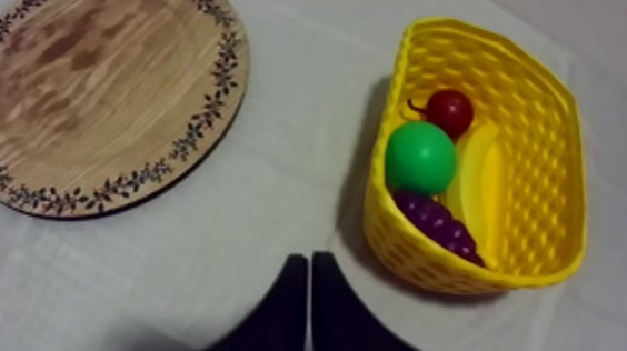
distance camera the banana at pixel (x=481, y=186)
[centimetres] Answer: I'd say 39.0 cm.
Estimate the camera's range to the wooden board at pixel (x=98, y=77). [centimetres] Answer: Its depth is about 35.9 cm.
Please give distance of the wooden board at pixel (x=98, y=77) from the yellow basket at pixel (x=547, y=127). [centimetres] Answer: Looks like 42.2 cm.
